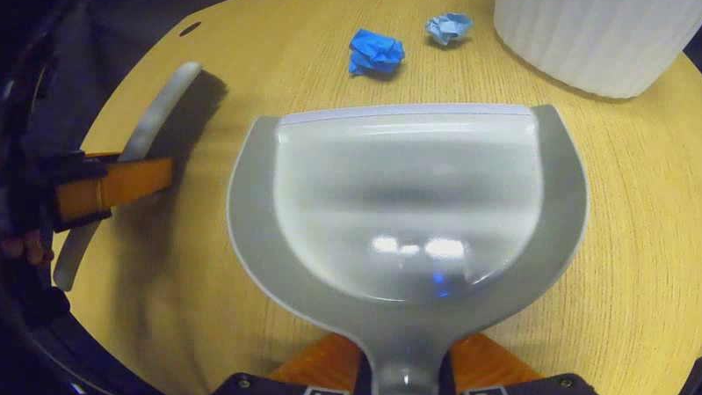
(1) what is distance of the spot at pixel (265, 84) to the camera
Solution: approx. 25cm
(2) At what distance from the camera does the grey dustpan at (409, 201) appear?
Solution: approx. 16cm
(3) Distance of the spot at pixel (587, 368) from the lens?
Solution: approx. 9cm
